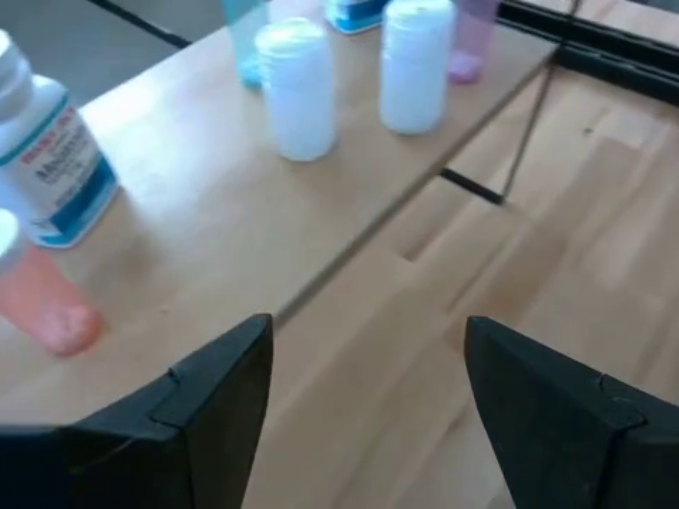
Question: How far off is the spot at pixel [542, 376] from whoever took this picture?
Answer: about 7.5 cm

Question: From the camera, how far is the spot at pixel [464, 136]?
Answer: about 24.8 cm

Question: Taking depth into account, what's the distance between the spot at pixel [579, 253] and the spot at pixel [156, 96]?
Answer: about 33.6 cm

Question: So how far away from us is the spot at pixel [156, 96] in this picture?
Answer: about 27.9 cm

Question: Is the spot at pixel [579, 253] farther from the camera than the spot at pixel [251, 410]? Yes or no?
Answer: yes

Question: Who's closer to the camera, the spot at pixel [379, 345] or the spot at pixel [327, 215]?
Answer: the spot at pixel [327, 215]

